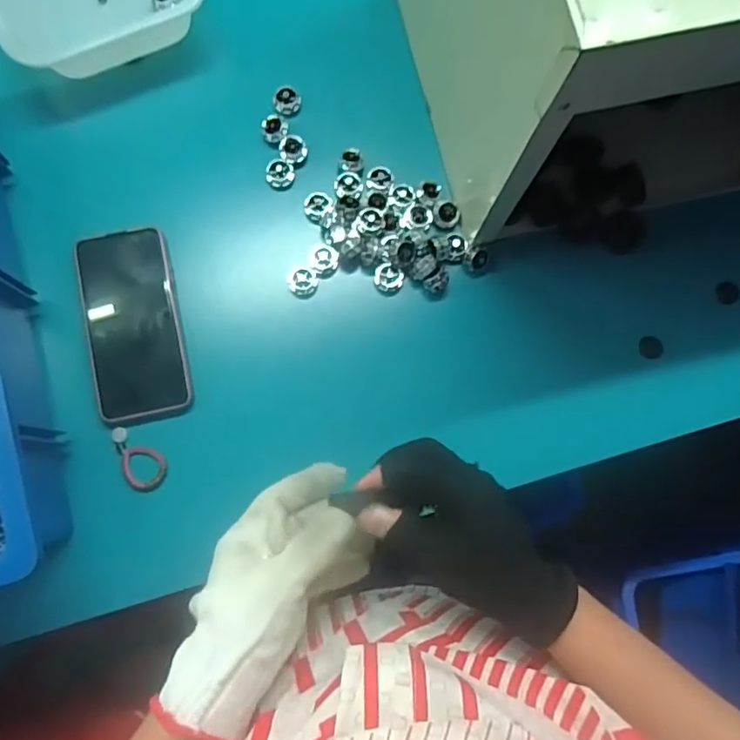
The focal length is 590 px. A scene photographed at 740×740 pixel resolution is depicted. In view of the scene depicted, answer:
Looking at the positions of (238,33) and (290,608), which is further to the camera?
(238,33)

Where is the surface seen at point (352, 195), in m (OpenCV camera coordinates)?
(-0.017, -0.167, 0.561)

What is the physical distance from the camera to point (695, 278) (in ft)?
2.17

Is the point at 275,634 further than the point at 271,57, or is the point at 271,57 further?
the point at 271,57

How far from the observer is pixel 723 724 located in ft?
1.02

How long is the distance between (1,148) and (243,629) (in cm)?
51.9

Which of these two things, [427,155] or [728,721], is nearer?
[728,721]

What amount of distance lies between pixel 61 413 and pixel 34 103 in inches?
12.54

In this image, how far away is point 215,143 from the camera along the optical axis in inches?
22.65

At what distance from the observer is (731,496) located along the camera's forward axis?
4.884 feet

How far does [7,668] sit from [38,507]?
69.4cm

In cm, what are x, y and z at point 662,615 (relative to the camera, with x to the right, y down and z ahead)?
(46.3, 38.8, 92.6)

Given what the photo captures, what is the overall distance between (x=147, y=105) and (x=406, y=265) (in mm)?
312

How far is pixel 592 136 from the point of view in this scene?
0.56 m

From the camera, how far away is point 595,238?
1.896 feet

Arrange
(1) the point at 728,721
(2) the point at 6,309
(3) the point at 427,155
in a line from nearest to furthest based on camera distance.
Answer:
(1) the point at 728,721, (2) the point at 6,309, (3) the point at 427,155

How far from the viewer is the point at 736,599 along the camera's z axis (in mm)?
904

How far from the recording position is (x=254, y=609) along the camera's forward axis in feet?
1.05

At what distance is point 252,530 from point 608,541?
4.556ft

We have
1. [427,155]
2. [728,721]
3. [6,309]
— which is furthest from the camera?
[427,155]

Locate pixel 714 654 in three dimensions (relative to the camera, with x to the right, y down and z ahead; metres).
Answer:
(0.526, 0.434, 0.896)

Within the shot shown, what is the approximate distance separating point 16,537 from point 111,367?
0.562 feet

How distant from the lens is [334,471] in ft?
1.31
